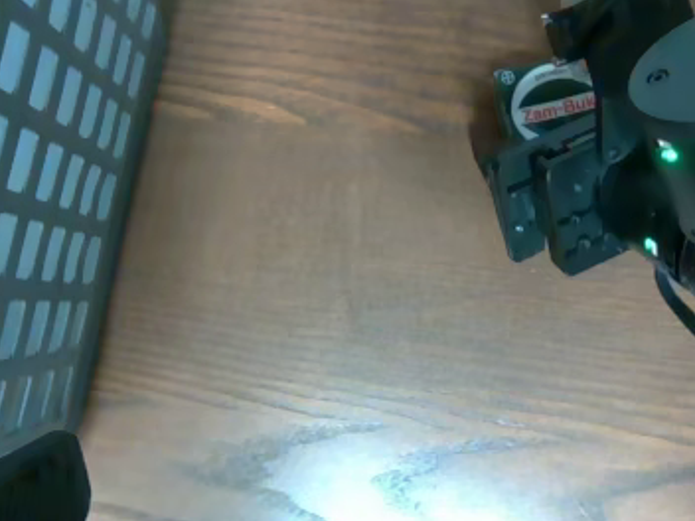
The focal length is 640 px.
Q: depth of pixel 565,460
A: 14.6 inches.
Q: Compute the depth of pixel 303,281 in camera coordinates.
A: 15.8 inches.
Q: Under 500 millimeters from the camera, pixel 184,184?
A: Yes.
